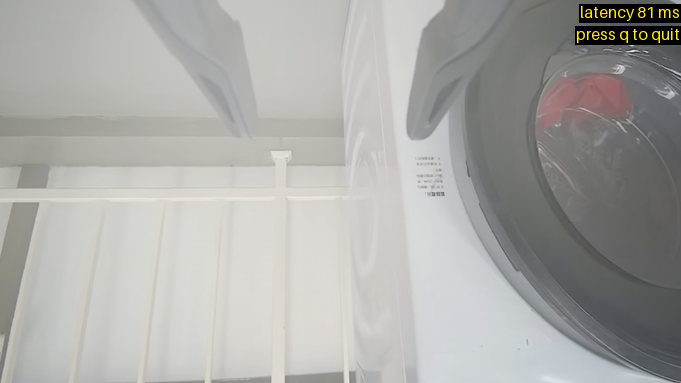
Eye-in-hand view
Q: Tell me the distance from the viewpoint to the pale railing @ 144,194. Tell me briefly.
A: Around 1.27 m.
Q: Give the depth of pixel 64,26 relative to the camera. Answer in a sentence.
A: I'd say 0.80 m.
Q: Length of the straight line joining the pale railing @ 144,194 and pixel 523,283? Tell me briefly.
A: ~1.23 m
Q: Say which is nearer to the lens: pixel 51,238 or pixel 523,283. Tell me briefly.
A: Looks like pixel 523,283.
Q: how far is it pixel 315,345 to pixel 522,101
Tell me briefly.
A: Close to 1.09 m.
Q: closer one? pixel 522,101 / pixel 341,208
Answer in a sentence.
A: Pixel 522,101 is closer to the camera.
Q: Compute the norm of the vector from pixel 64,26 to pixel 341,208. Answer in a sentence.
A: That's roughly 0.96 m.
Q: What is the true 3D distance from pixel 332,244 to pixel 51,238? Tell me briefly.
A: Estimated: 0.97 m.
